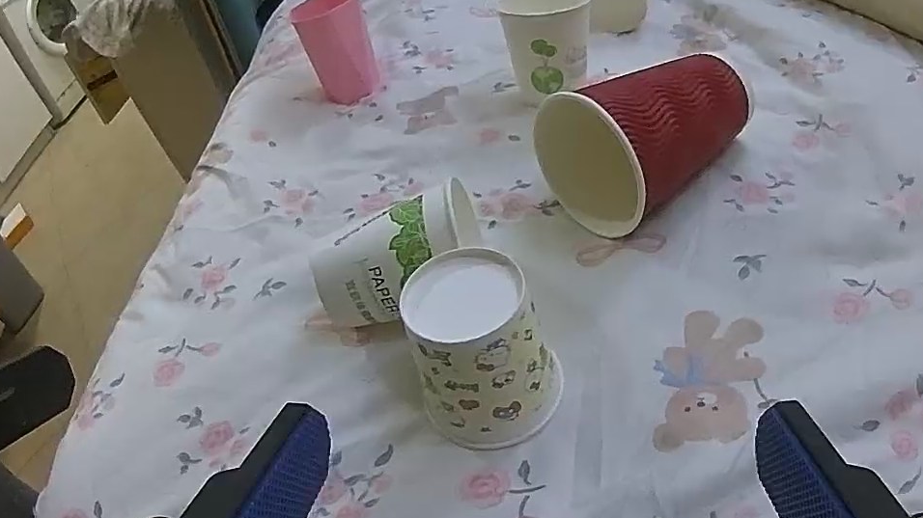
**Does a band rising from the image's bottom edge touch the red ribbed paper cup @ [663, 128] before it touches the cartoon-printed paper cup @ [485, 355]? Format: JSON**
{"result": "no"}

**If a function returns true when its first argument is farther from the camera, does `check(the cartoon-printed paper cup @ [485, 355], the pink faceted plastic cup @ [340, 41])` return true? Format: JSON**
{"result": "no"}

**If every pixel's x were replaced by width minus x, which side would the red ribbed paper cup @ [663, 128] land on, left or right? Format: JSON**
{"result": "left"}

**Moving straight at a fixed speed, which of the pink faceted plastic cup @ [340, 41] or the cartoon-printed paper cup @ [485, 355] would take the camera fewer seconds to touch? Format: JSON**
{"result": "the cartoon-printed paper cup"}

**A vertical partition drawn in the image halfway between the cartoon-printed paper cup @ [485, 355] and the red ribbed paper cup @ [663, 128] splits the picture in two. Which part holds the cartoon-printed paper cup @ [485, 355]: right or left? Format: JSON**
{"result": "left"}

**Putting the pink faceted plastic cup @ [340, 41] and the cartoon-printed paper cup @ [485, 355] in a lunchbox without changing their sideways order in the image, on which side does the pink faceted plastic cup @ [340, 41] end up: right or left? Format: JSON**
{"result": "left"}

